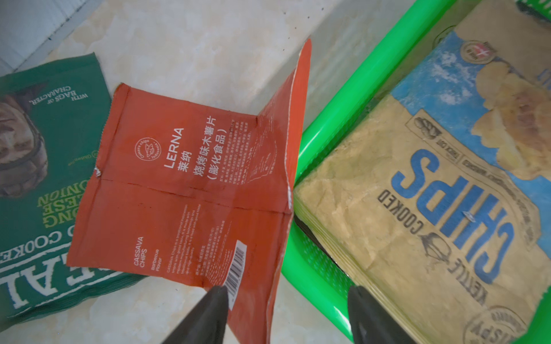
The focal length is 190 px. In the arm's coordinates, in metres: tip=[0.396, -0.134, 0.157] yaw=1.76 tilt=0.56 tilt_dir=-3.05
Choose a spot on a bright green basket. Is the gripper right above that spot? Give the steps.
Bright green basket: pixel (310, 271)
Where the gripper would land: (275, 238)
Offset right in the picture ≈ 0.026 m
Offset up in the picture ≈ -0.011 m
Picture right, in the arm's axes = (cos(yaw), sin(yaw)) = (cos(1.76), sin(1.76)) = (-0.188, 0.982)
Picture up, in the arm's axes = (-sin(yaw), cos(yaw)) = (-0.982, -0.188)
Move = offset right · picture right + offset up · picture up = 0.026 · (-0.188, 0.982) + (-0.011) · (-0.982, -0.188) = (0.006, 0.028) m
Target = tip + move = (0.396, -0.134) + (0.006, 0.028) = (0.402, -0.106) m
Distance to move = √(0.006² + 0.028²) = 0.029 m
Lined up (within 0.02 m)? 0.029 ≥ 0.02, so no
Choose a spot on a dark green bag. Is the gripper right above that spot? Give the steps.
Dark green bag: pixel (54, 98)
Where the gripper would land: (275, 238)
Offset right in the picture ≈ -0.253 m
Offset up in the picture ≈ 0.152 m
Picture right, in the arm's axes = (cos(yaw), sin(yaw)) = (cos(1.76), sin(1.76)) = (-0.188, 0.982)
Picture up, in the arm's axes = (-sin(yaw), cos(yaw)) = (-0.982, -0.188)
Move = offset right · picture right + offset up · picture up = -0.253 · (-0.188, 0.982) + 0.152 · (-0.982, -0.188) = (-0.102, -0.277) m
Target = tip + move = (0.396, -0.134) + (-0.102, -0.277) = (0.294, -0.411) m
Distance to move = √((-0.102)² + (-0.277)²) = 0.295 m
Lined up (within 0.02 m)? 0.295 ≥ 0.02, so no
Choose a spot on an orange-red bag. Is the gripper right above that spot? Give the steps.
Orange-red bag: pixel (186, 209)
Where the gripper would land: (275, 238)
Offset right in the picture ≈ -0.100 m
Offset up in the picture ≈ 0.031 m
Picture right, in the arm's axes = (cos(yaw), sin(yaw)) = (cos(1.76), sin(1.76)) = (-0.188, 0.982)
Picture up, in the arm's axes = (-sin(yaw), cos(yaw)) = (-0.982, -0.188)
Move = offset right · picture right + offset up · picture up = -0.100 · (-0.188, 0.982) + 0.031 · (-0.982, -0.188) = (-0.012, -0.104) m
Target = tip + move = (0.396, -0.134) + (-0.012, -0.104) = (0.384, -0.238) m
Distance to move = √((-0.012)² + (-0.104)²) = 0.105 m
Lined up (within 0.02 m)? 0.105 ≥ 0.02, so no
